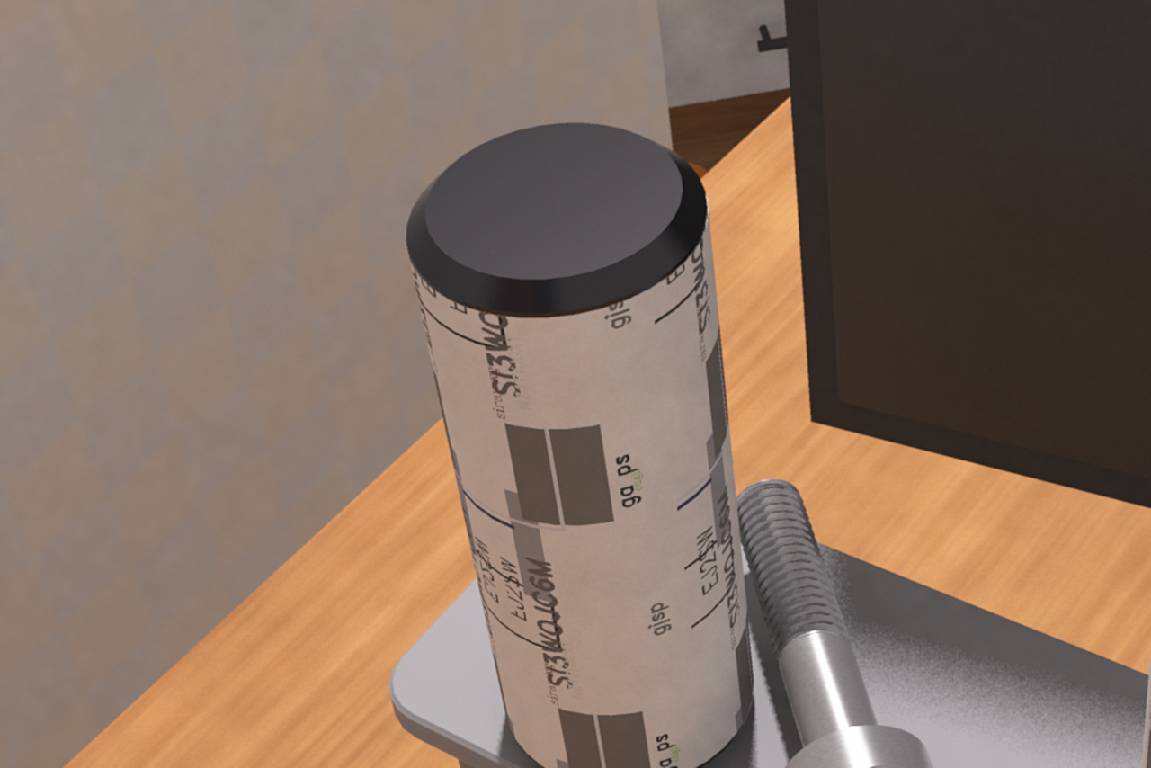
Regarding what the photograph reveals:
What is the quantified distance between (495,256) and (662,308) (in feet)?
0.10

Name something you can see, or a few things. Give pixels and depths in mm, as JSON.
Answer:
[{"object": "bolt", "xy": [814, 639], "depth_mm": 448}]

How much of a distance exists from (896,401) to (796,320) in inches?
8.55

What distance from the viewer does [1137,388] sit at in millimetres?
553

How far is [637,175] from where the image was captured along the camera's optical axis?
15.16 inches

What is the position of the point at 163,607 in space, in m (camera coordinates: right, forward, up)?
(-0.207, 1.112, -0.112)

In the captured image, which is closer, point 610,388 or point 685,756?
point 610,388

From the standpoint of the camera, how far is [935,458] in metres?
0.75

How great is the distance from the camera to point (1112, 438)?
56.8 cm

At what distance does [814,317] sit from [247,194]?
0.52m

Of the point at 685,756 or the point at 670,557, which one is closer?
the point at 670,557

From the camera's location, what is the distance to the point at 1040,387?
1.865 ft

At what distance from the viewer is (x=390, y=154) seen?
3.728ft

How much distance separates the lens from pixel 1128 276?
1.746 feet

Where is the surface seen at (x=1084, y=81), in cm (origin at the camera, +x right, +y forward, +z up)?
(11.6, 50.2, 6.9)

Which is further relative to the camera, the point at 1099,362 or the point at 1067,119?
the point at 1099,362

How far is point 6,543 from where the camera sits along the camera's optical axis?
3.304 feet

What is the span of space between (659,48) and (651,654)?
0.92 metres
